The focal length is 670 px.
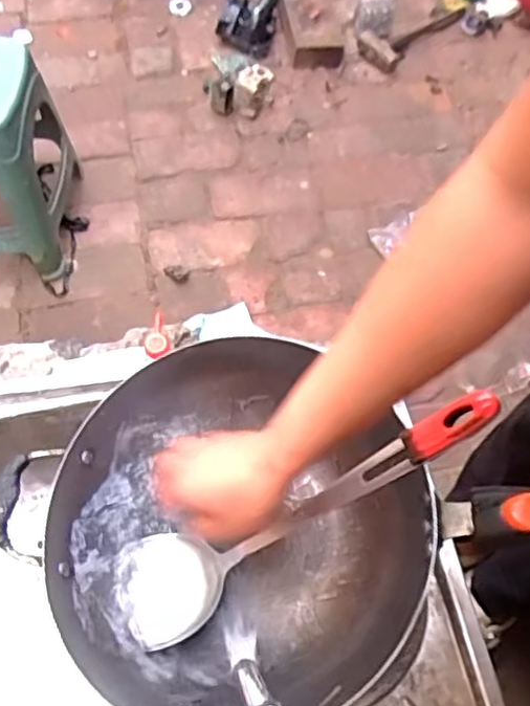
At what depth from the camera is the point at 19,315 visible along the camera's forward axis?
1202 mm

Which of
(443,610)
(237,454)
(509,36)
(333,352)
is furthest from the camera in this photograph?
(509,36)

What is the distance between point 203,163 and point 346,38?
530mm

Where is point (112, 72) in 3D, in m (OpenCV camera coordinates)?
(-0.342, -0.626, 1.483)

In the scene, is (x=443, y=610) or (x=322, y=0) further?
(x=322, y=0)

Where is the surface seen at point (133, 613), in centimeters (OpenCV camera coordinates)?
(-11.4, 22.6, 57.1)

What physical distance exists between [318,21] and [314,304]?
0.784 meters

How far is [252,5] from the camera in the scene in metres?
1.616

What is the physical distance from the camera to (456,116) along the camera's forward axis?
158.5cm

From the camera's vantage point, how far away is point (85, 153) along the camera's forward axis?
1.374 m

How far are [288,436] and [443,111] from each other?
1373mm

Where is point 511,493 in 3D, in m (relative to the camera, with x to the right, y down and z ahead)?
(0.161, 0.093, 0.458)

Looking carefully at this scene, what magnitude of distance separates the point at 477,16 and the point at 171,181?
0.959 metres

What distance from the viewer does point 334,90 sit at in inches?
62.07

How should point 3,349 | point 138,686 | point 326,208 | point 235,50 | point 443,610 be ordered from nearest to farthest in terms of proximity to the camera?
point 138,686
point 443,610
point 3,349
point 326,208
point 235,50

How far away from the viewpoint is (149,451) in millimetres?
637

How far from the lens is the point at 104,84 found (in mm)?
1469

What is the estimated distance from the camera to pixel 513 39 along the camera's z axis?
1.729 meters

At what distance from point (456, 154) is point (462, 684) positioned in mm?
1210

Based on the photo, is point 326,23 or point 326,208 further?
point 326,23

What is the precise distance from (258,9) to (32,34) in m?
0.532

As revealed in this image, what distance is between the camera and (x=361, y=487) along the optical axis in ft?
1.708

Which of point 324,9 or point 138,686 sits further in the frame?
point 324,9
